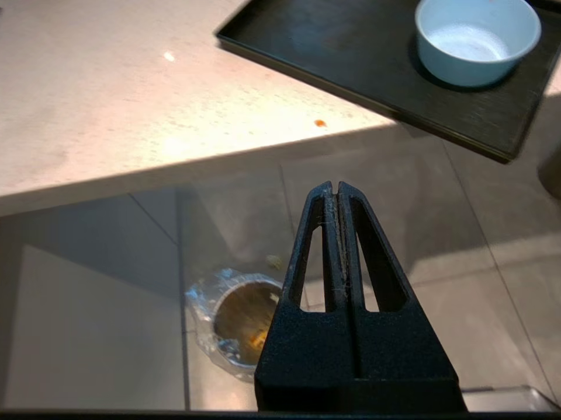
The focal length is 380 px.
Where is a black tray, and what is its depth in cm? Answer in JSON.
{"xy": [339, 42], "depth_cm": 44.9}
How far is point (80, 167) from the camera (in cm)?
39.1
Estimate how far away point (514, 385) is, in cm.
102.3
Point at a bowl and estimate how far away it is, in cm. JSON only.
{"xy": [477, 35], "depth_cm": 42.9}
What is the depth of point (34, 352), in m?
0.467
